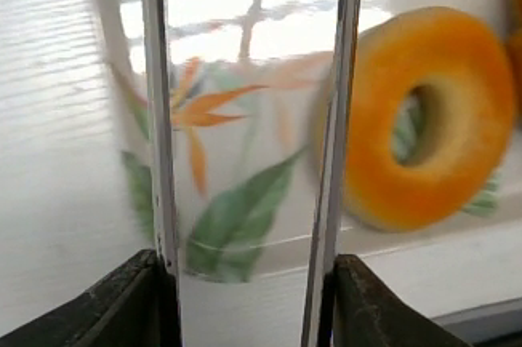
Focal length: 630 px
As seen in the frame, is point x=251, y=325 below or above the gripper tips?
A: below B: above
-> A
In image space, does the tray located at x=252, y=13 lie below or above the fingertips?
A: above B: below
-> A
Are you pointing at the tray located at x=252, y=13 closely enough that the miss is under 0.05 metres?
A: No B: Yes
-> B
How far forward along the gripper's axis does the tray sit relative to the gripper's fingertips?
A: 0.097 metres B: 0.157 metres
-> B
